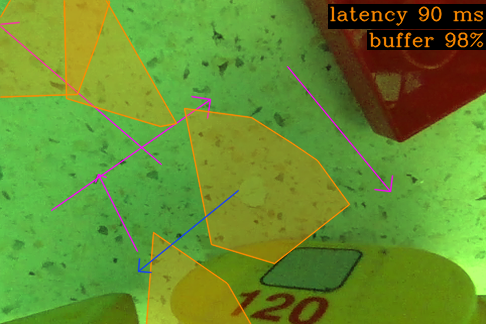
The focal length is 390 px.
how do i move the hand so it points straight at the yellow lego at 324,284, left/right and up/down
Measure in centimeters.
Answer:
0.5cm right, 1.8cm up
